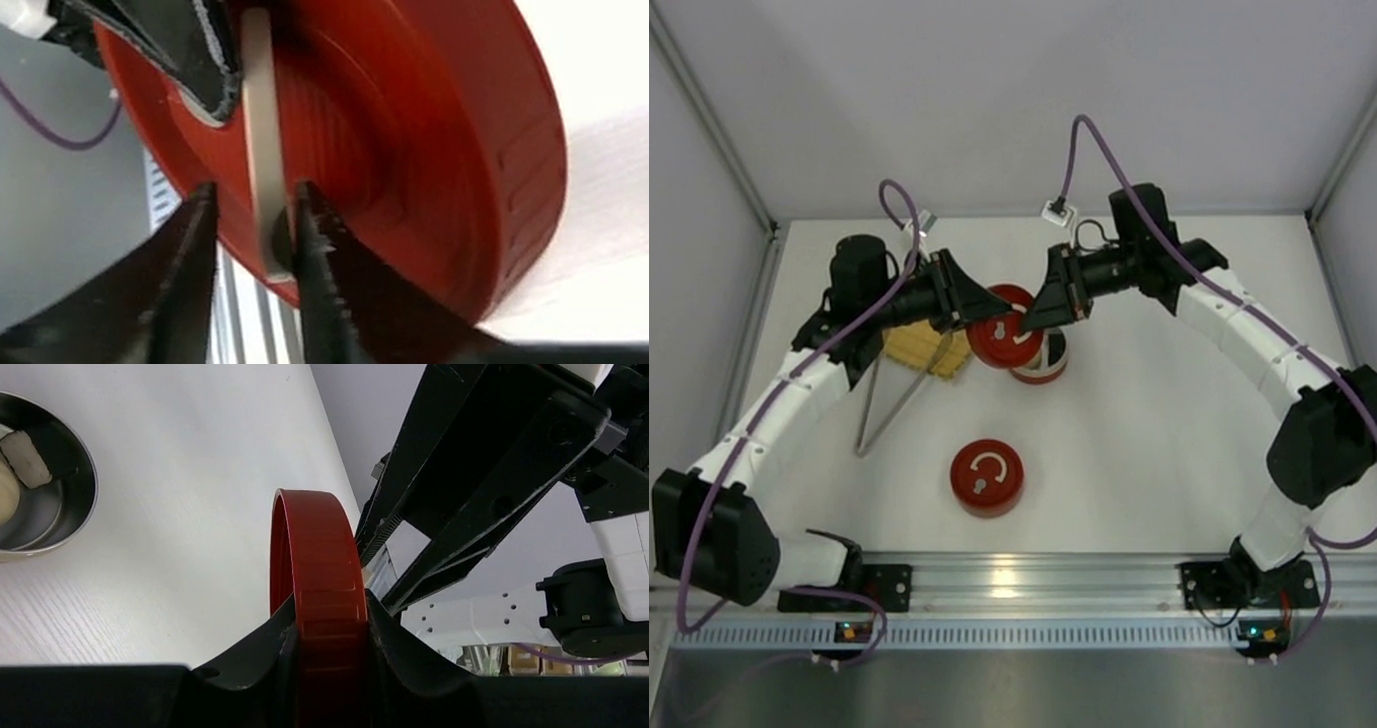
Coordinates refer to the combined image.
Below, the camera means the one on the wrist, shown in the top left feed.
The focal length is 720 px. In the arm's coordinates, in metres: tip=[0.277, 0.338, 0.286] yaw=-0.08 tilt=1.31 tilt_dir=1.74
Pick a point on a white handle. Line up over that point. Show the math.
White handle: at (260, 125)
Where the gripper would land: (644, 277)
Error right in the picture: about 0.018 m (as if seen from straight overhead; perspective puts the point's pixel left of the landing spot)
Error up in the picture: about 0.006 m
Picture right, in the arm's axes = (cos(yaw), sin(yaw)) = (cos(-0.08), sin(-0.08)) = (0.997, -0.080)
Picture up, in the arm's axes = (-sin(yaw), cos(yaw)) = (0.080, 0.997)
Move = error right * picture right + error up * picture up = 0.018 * (0.997, -0.080) + 0.006 * (0.080, 0.997) = (0.018, 0.005) m
Goal = tip + move = (0.277, 0.338) + (0.018, 0.005) = (0.295, 0.343) m
Length of the move = sqrt(0.018^2 + 0.005^2) = 0.019 m
Lined up to begin with (within 0.02 m)? 0.019 < 0.02, so yes
